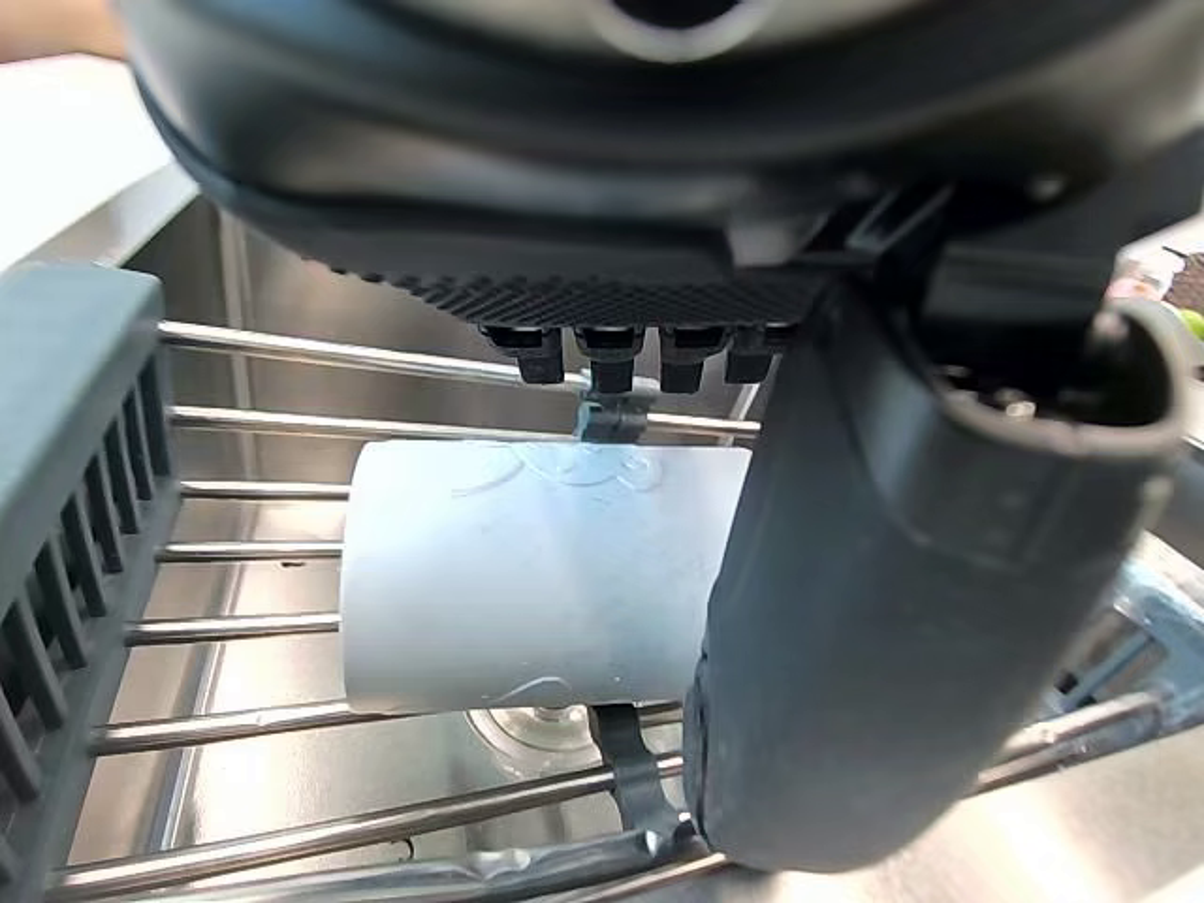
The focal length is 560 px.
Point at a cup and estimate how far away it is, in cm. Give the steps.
Position in the image: (529, 574)
Opposite edges: (542, 706), (545, 443)
Size in pixels = sqrt((545 - 542)^2 + (706 - 443)^2) = 263 px
Physical size: about 6.8 cm
Distance = focal length * physical size / size in pixels = 560 * 6.8 / 263 = 14.5 cm
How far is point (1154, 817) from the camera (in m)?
0.146
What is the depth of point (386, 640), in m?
0.130
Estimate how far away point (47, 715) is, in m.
0.119
